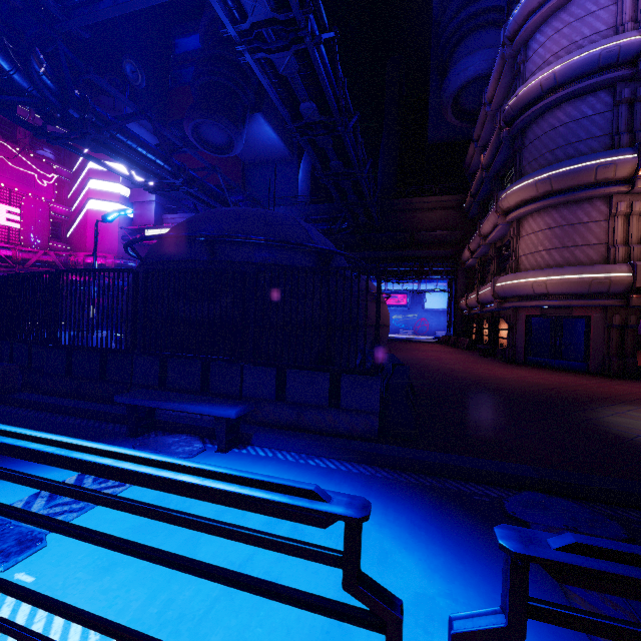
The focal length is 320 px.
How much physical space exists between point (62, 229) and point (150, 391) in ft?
155

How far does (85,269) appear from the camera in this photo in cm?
714

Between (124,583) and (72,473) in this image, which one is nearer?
(124,583)

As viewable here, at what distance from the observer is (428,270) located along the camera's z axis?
37.2 m

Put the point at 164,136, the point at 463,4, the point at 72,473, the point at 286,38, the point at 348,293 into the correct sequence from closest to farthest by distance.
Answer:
the point at 72,473, the point at 348,293, the point at 286,38, the point at 463,4, the point at 164,136

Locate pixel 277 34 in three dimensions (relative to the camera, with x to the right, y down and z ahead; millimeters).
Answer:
(-1428, -9591, 10750)

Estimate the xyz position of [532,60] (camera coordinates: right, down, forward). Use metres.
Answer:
(10.91, -13.38, 16.50)

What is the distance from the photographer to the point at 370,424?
5.18 metres

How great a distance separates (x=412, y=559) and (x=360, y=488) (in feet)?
3.83

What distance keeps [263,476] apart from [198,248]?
7.71m

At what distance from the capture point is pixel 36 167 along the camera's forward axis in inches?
1405

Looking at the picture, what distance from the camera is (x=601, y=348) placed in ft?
45.2

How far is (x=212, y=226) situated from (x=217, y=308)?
2.41 meters

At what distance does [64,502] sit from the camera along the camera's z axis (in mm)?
3285

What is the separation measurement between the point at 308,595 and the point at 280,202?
158ft

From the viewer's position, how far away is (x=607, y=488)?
12.4 feet

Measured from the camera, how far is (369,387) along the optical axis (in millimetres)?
5266

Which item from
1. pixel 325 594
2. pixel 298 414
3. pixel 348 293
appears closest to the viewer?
pixel 325 594

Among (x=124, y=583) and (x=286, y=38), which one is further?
(x=286, y=38)

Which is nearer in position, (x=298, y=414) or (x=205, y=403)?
(x=205, y=403)

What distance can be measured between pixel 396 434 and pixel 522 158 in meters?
18.3

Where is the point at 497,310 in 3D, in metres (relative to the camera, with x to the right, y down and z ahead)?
(11.63, -0.63, 21.09)

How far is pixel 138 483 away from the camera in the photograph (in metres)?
1.23
